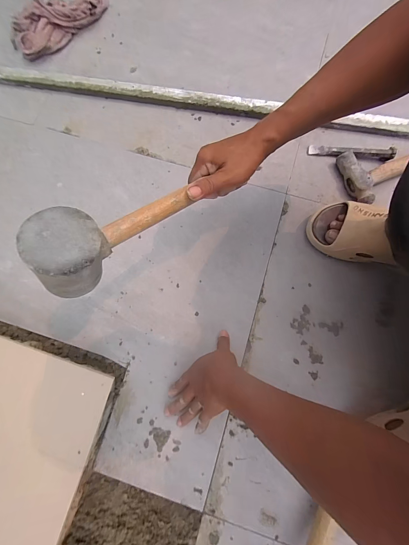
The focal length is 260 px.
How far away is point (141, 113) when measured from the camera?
21.99 inches

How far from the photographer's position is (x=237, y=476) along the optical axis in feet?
1.528

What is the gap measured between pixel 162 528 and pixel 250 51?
3.253 feet

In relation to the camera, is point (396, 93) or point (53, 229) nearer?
point (53, 229)

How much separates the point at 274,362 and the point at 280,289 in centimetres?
13.7

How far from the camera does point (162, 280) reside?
514 mm

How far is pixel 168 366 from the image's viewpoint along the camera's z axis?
49.3 cm

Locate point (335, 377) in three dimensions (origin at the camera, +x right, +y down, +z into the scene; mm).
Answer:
(239, 188, 487)

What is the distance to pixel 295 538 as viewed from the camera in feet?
1.486

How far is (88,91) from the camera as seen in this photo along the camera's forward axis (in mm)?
554

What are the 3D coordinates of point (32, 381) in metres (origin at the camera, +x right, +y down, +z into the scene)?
(-0.259, 0.160, 0.398)

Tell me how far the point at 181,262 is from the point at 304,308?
0.254m

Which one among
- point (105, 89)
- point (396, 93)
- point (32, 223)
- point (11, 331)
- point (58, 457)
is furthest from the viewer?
point (105, 89)

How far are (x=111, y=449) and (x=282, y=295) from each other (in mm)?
411

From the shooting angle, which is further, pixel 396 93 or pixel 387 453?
pixel 396 93

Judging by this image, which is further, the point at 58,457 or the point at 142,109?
the point at 142,109

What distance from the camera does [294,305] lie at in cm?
50.6

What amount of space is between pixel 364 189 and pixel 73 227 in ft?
1.745

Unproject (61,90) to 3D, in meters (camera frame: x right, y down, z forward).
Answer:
(-0.326, -0.417, 0.555)

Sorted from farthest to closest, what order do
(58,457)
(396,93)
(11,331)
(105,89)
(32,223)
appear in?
(105,89) → (11,331) → (58,457) → (396,93) → (32,223)

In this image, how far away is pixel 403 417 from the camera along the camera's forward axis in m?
0.437

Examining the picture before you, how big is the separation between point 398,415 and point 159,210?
1.646 feet

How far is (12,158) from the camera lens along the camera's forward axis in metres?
0.543
